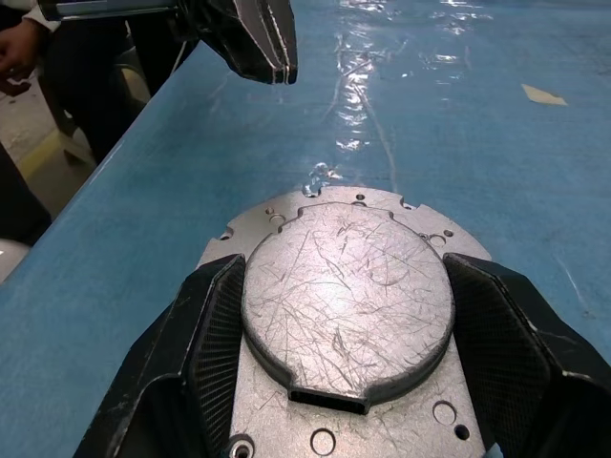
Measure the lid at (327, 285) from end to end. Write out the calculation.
True span: about 5.1 cm
Edge pixels: (278, 230), (415, 384)
Span in pixels = sqrt((415 - 278)^2 + (384 - 230)^2) = 206 px
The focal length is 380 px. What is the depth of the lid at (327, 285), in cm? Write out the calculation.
Depth = focal length * true span / span in pixels = 380 * 5.1 / 206 = 9.4 cm
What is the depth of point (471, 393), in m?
0.080
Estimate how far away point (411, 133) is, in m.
0.227
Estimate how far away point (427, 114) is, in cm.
24.1
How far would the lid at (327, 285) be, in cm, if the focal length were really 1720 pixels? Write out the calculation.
Depth = focal length * true span / span in pixels = 1720 * 5.1 / 206 = 42.6 cm
